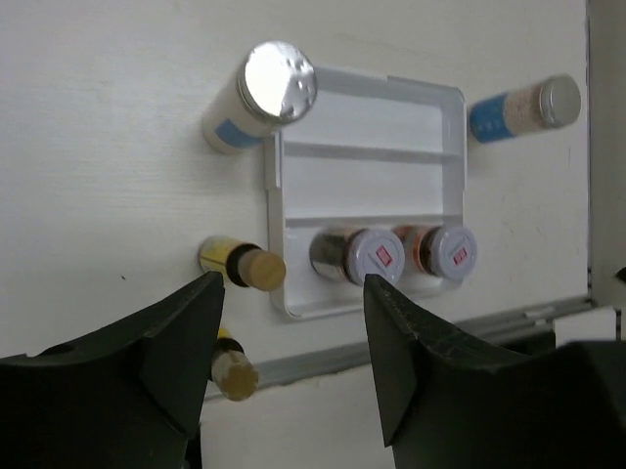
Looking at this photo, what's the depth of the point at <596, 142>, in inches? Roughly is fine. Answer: About 28 in.
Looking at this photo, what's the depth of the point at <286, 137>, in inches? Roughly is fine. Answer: About 17 in.
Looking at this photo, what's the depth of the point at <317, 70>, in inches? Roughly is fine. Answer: About 16 in.
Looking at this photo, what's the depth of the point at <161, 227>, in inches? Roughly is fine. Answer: About 15 in.
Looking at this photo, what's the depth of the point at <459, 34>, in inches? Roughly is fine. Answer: About 22 in.
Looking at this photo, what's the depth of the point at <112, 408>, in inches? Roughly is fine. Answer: About 3 in.
